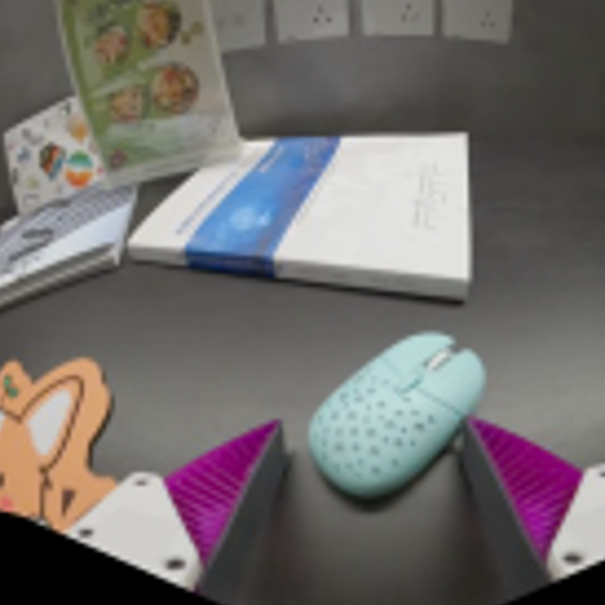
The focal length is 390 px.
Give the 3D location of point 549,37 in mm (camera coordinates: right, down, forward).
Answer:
(309, -348, 335)

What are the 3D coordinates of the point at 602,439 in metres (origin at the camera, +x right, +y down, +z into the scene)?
(0.168, 0.085, 0.162)

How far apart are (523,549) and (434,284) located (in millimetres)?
205

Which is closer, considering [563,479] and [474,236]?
[563,479]

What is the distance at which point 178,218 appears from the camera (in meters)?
0.349

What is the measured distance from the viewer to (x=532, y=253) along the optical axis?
0.283 metres

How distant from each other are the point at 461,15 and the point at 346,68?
163 mm

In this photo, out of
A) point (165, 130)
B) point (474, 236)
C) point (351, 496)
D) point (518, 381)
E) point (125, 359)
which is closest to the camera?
point (351, 496)

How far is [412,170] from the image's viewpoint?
0.351 metres

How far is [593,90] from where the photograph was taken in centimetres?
36.8

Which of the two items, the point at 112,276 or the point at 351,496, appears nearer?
the point at 351,496

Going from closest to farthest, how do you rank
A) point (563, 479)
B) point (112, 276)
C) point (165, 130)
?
point (563, 479)
point (112, 276)
point (165, 130)

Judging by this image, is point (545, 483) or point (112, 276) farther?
point (112, 276)

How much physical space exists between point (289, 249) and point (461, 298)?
0.434ft

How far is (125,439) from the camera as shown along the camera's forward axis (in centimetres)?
21.7

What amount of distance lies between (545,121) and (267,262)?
1.462 ft

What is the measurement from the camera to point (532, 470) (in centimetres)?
10.1

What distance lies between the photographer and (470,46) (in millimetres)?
371

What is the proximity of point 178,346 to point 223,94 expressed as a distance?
0.937 feet

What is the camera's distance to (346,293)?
0.923 ft

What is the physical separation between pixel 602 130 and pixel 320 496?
0.611m

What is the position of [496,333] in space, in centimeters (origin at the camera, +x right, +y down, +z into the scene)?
(12.8, 2.2, 23.4)

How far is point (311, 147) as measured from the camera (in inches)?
16.34
